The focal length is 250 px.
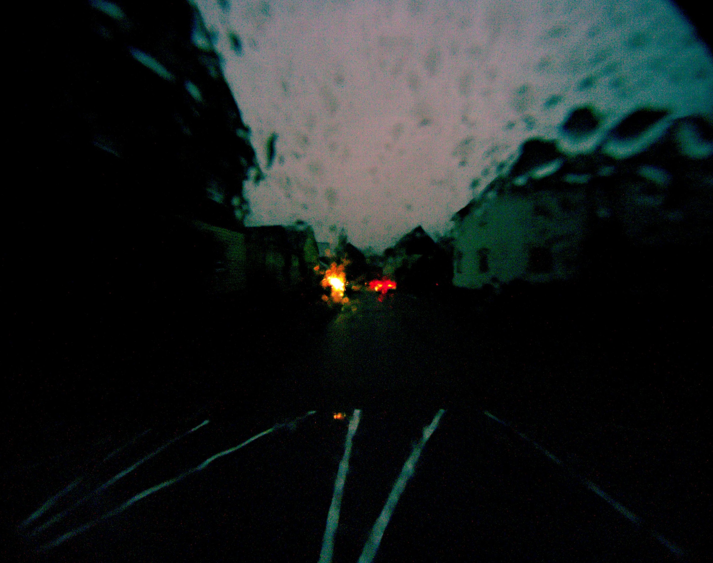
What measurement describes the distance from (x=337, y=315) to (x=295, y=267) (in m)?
9.80

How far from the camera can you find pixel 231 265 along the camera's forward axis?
11013mm

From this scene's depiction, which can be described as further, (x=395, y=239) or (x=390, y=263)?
(x=390, y=263)

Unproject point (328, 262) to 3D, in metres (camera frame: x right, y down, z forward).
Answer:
(-5.60, -4.16, 47.02)

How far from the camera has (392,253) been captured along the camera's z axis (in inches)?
1969

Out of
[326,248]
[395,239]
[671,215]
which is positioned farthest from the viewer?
[326,248]

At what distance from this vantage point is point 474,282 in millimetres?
14740

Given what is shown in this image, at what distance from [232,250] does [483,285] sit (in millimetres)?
12724

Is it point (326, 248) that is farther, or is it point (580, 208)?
point (326, 248)

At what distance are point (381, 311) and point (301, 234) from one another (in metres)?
20.2

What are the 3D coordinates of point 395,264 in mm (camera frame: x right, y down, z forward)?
(6250, -3396, 41918)

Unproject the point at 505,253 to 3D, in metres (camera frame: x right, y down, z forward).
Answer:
(7.06, -1.47, 11.96)

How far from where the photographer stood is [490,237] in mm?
12819

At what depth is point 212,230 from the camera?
31.5 ft

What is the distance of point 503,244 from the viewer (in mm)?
11964

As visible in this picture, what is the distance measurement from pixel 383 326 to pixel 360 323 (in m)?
1.04

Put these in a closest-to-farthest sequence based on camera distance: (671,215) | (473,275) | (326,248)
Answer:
(671,215), (473,275), (326,248)

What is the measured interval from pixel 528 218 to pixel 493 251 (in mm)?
2034

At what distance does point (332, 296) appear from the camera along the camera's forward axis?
89.7 ft

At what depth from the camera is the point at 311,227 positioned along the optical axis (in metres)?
32.6

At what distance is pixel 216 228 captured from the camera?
9.94m

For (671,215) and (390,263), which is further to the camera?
(390,263)

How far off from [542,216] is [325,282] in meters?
31.7
